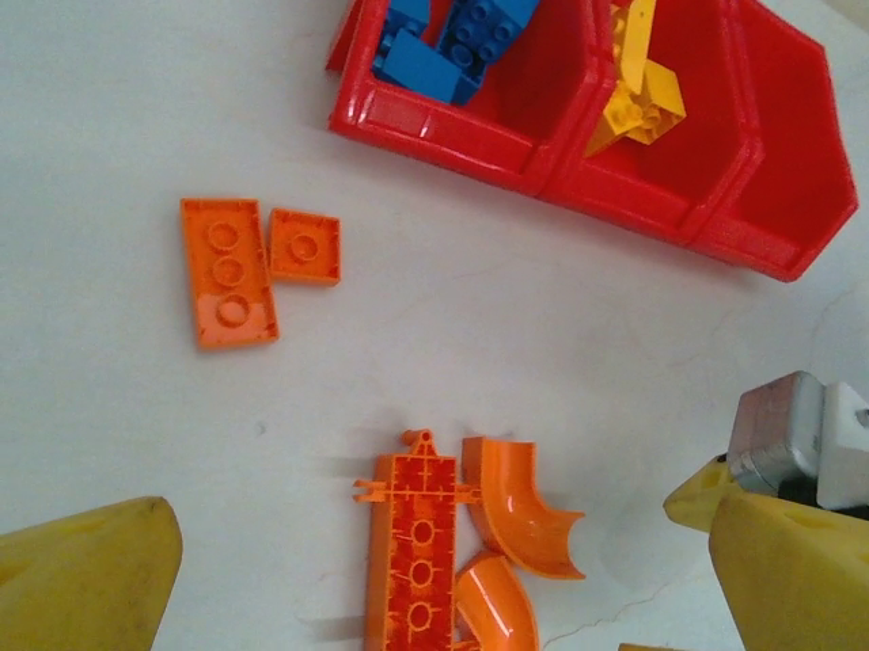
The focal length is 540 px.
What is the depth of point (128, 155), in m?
0.226
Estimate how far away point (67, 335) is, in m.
0.200
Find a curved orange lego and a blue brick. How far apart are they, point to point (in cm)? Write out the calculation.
Curved orange lego: pixel (520, 528), depth ≈ 25.8 cm
Blue brick: pixel (409, 64), depth ≈ 26.7 cm
Offset in the image plane ≈ 23.6 cm
Depth offset = 26.7 − 25.8 = 0.9 cm
Distance = √(offset in the image plane² + depth offset²) = √(23.6² + 0.9²) = 23.6 cm
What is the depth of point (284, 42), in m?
0.276
